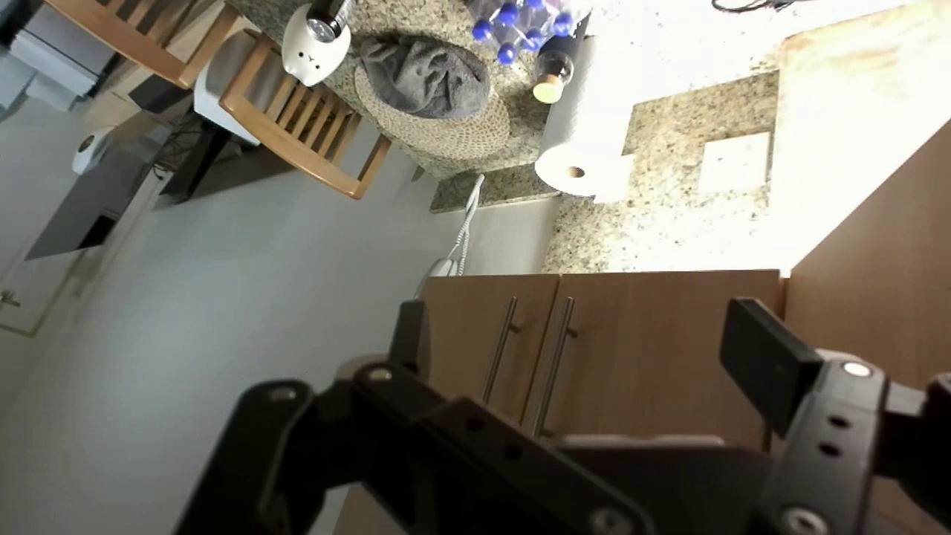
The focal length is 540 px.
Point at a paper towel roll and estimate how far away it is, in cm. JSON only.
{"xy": [582, 168], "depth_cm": 108.1}
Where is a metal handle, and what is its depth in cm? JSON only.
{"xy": [566, 331], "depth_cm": 69.6}
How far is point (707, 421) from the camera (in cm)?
54.5
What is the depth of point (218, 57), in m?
1.60
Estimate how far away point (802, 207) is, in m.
0.86
